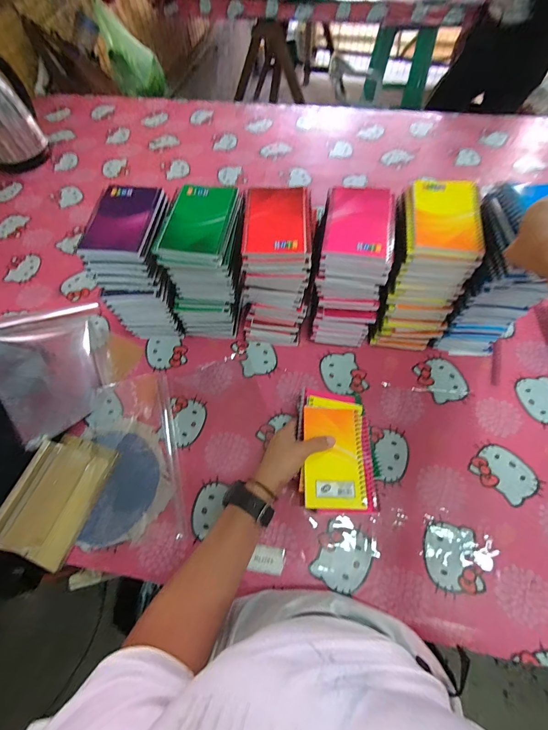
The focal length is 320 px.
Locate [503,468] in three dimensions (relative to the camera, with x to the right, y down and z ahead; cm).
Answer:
(33.7, 15.2, 46.8)

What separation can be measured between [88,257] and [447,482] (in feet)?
1.94

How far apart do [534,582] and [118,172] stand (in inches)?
45.60

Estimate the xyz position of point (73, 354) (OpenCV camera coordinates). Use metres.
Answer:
(-0.341, -0.017, 0.542)

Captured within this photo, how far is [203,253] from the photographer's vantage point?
1.334 feet

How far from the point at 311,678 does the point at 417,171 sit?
3.172 ft

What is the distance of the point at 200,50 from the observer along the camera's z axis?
2045 mm

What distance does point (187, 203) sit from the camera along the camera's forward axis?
17.44 inches

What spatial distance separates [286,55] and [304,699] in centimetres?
237.1

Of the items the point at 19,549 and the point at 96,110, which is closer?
the point at 19,549

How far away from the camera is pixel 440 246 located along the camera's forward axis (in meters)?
0.39

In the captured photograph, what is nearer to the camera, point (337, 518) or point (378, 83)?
point (337, 518)

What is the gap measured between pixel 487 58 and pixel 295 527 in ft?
6.65

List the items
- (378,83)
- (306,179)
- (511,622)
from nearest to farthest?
1. (511,622)
2. (306,179)
3. (378,83)

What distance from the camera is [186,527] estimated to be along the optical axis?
448 mm

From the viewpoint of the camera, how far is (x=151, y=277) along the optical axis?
45.1cm

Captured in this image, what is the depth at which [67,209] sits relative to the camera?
0.79m

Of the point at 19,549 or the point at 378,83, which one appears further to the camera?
the point at 378,83

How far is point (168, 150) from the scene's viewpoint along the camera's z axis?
0.88 m

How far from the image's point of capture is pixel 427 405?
1.700ft

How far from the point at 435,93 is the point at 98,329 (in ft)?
6.32

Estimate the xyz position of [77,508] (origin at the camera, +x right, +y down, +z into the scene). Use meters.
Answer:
(-0.280, 0.204, 0.455)

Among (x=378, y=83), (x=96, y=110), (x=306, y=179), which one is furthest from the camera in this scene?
(x=378, y=83)
